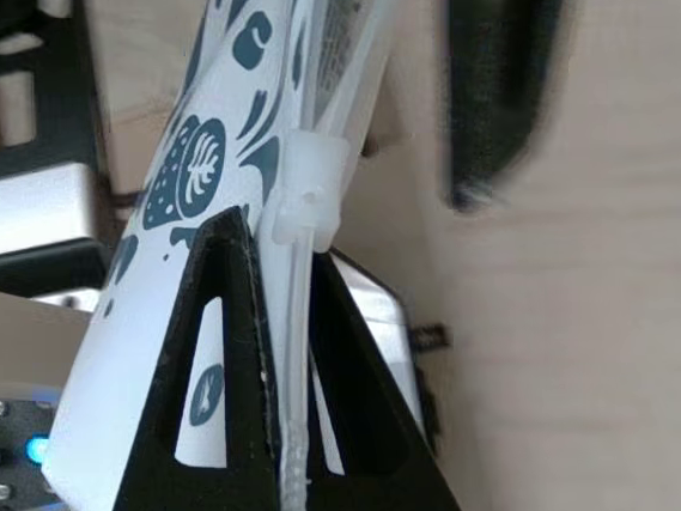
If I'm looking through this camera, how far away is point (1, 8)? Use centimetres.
52.3 cm
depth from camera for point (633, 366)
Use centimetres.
26.7 cm
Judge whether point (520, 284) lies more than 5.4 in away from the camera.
Yes
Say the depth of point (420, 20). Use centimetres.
31.9 cm
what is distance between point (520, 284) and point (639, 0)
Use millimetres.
109 mm
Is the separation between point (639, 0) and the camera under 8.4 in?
No
